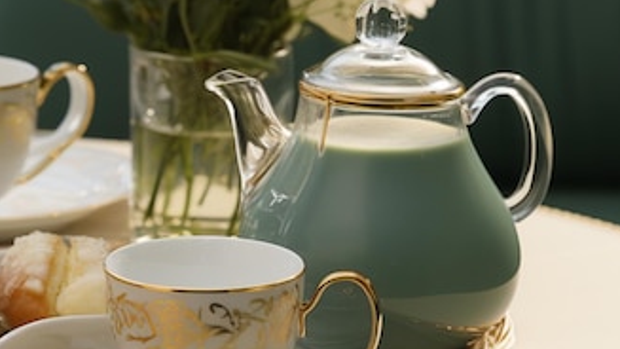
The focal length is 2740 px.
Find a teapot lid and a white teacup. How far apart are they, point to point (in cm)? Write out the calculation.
Teapot lid: at (380, 67), depth ≈ 127.4 cm
White teacup: at (215, 329), depth ≈ 116.1 cm
Difference in the image plane ≈ 14.2 cm
Depth difference = 127.4 - 116.1 = 11.3 cm
Straight-line distance = √(difference in the image plane² + depth difference²) = √(14.2² + 11.3²) = 18.1 cm
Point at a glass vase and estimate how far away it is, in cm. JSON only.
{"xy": [190, 139], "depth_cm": 150.1}
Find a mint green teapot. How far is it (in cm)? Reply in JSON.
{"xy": [389, 200], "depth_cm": 125.7}
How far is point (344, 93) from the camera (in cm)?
126.9
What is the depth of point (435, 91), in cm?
126.4
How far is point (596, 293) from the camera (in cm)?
148.3
